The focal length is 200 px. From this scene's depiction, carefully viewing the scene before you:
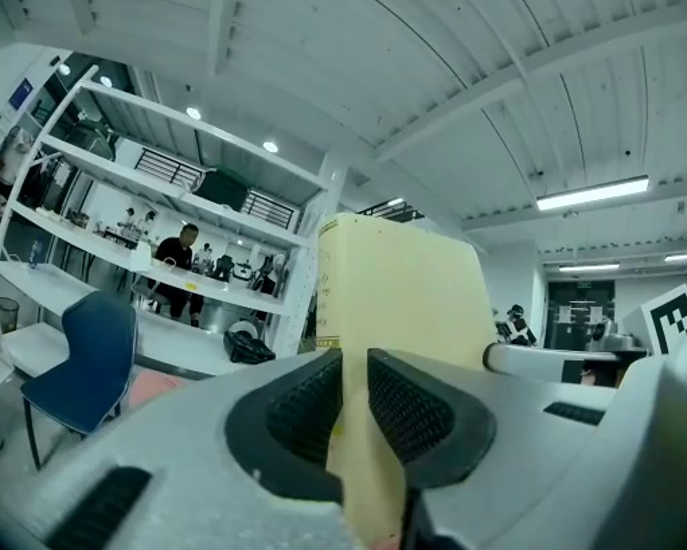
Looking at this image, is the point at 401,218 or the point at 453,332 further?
the point at 401,218

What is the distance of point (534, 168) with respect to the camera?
4.697 ft

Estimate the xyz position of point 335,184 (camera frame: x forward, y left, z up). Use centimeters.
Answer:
(176.9, 8.1, 83.7)

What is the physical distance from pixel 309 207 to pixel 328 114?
107.8 cm

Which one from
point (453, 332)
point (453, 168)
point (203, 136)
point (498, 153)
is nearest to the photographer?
point (453, 332)

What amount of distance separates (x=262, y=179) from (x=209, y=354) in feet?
3.967

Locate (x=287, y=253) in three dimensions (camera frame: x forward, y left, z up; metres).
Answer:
(1.615, 0.459, 0.170)

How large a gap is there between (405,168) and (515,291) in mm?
2941

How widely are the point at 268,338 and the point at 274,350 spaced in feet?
0.548

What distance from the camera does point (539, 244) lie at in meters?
2.800

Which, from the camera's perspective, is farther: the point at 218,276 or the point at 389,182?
the point at 218,276

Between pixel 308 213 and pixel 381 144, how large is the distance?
1.217m

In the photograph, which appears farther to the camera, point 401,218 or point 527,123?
point 401,218

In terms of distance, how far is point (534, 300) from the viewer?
2779 millimetres

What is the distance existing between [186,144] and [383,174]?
6.236ft

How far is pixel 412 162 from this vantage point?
203.9 cm

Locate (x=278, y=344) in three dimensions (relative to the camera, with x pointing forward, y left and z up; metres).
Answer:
(1.366, 0.445, -0.489)

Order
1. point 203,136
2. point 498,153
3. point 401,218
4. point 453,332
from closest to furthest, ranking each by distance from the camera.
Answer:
1. point 453,332
2. point 203,136
3. point 498,153
4. point 401,218

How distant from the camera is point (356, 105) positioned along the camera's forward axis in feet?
4.878

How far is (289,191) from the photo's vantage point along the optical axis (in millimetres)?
1429

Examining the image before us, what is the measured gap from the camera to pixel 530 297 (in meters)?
2.737

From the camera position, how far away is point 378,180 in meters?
2.185

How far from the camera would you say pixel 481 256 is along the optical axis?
11.801 feet
